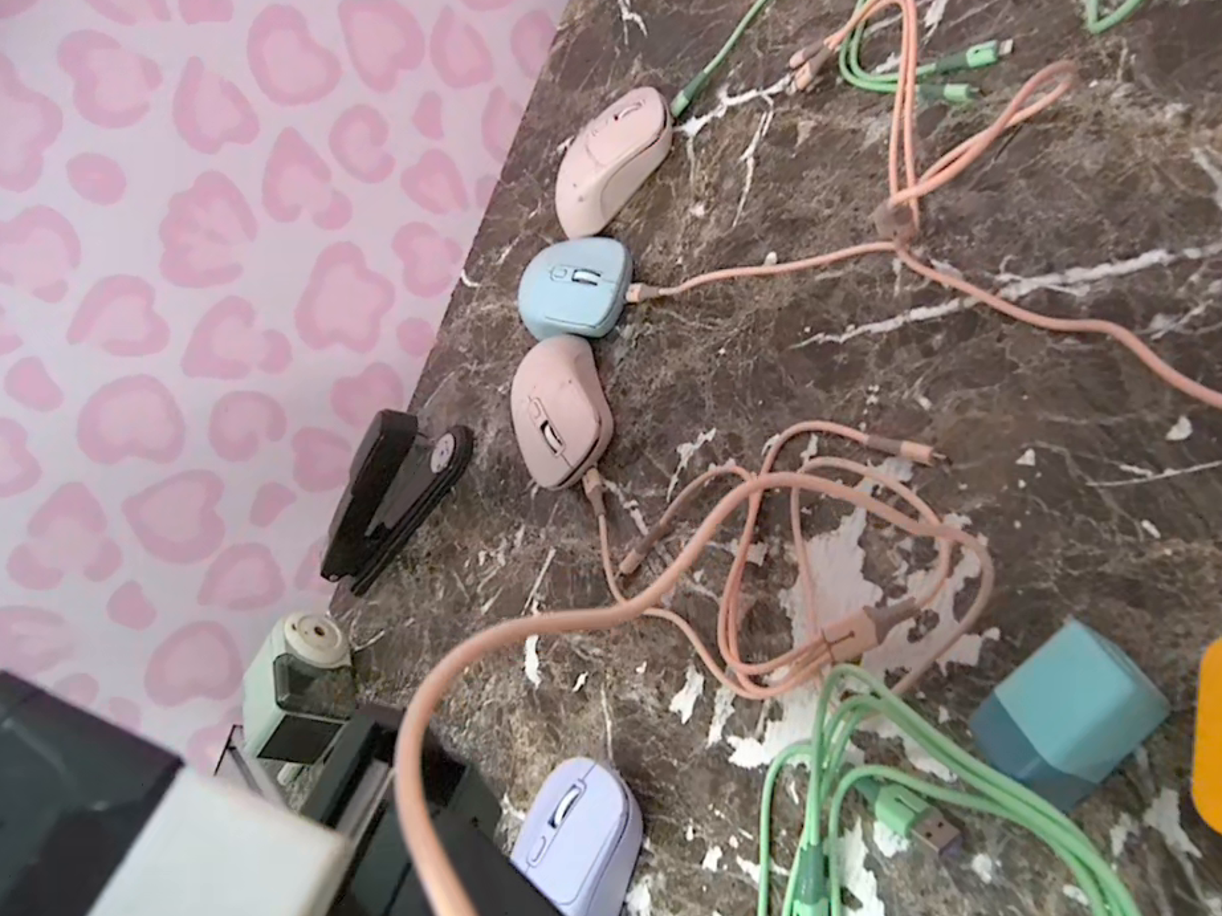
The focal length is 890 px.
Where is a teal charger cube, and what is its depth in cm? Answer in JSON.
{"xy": [1079, 707], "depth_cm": 25.3}
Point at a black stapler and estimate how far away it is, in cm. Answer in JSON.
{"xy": [407, 469], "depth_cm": 65.6}
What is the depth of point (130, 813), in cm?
9.7
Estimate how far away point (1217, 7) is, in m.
0.341
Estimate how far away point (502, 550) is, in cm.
56.5
